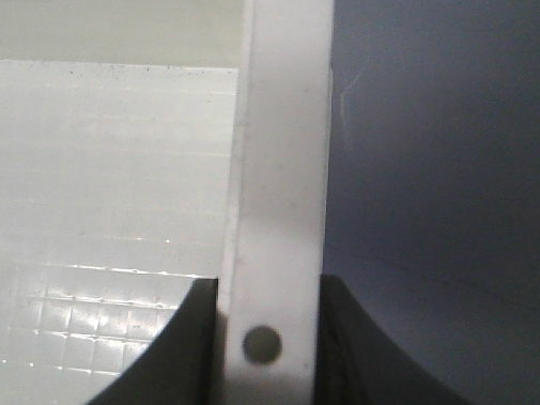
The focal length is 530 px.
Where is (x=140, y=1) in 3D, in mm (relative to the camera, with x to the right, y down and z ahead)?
(-60, -94, 242)

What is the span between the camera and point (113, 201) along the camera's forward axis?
313 millimetres

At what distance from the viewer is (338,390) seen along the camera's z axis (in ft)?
0.245

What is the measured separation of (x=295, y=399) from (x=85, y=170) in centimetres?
27.4

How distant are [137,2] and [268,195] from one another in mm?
194

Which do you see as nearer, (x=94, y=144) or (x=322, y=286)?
(x=322, y=286)

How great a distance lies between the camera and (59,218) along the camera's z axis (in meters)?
0.317

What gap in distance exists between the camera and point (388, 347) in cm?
9.5

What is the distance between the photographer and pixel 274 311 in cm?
9.3

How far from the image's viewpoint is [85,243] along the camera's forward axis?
1.026ft

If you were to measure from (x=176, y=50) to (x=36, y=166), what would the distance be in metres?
0.113

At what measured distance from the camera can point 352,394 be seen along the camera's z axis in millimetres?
76

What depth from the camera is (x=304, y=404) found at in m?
0.073

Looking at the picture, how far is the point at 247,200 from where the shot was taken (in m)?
0.086

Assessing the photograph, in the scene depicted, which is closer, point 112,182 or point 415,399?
point 415,399

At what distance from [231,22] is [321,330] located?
0.661ft

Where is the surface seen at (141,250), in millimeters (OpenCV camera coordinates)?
(-74, 28, 308)

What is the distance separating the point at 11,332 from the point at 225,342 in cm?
26.8

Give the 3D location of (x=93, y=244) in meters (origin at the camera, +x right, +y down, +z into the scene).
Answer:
(-0.103, 0.024, 0.312)

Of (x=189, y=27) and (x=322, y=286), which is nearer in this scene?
(x=322, y=286)

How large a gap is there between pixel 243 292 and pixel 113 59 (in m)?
0.257
